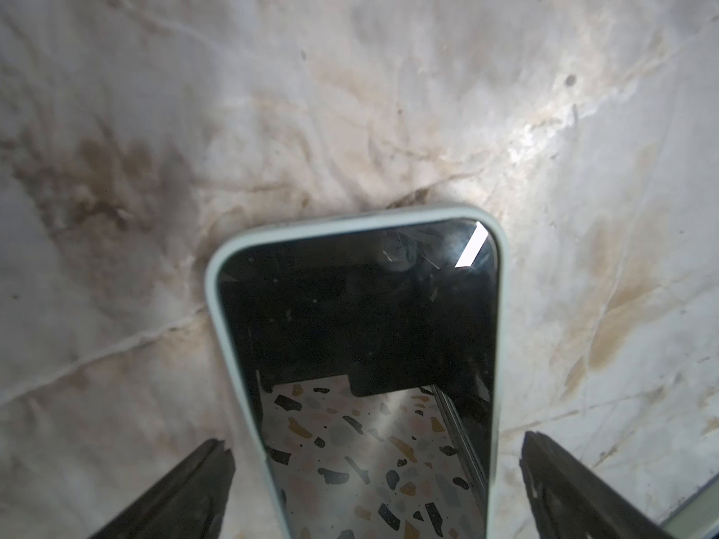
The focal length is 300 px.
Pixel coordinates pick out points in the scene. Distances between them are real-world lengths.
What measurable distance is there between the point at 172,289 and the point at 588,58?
0.113m

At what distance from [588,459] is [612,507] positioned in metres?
0.068

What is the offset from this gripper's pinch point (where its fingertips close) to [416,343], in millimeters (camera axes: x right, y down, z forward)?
(11, -34, -8)

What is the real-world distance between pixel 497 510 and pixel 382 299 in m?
0.105

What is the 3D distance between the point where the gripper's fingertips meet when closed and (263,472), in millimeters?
37

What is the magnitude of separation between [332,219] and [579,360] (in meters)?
0.092

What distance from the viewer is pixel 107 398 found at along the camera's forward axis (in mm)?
90

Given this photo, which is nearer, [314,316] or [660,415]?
[314,316]

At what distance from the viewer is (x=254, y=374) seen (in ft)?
0.279

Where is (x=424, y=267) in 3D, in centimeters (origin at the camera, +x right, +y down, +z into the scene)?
(1.7, 0.0, 7.8)

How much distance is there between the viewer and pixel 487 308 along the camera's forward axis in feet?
0.273

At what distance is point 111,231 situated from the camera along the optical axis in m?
0.076

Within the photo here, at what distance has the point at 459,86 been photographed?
0.225 feet

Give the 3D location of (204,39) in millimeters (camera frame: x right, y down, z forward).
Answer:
(-31, -43, 64)

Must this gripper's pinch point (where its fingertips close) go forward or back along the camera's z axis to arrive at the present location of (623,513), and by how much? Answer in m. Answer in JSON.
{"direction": "back", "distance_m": 0.036}

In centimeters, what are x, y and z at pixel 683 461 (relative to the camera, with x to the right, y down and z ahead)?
(13.5, 7.4, 11.4)

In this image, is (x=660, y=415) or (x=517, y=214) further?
(x=660, y=415)

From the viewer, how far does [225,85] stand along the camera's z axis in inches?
2.64

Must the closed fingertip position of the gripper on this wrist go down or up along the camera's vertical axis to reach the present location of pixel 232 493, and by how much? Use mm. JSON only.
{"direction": "down", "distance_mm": 19}

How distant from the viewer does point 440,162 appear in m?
0.074

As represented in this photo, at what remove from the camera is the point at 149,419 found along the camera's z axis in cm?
9.4

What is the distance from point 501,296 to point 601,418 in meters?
0.069

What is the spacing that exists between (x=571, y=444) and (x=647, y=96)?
0.356 feet

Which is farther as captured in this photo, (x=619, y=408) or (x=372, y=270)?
(x=619, y=408)

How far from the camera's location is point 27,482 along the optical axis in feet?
0.324
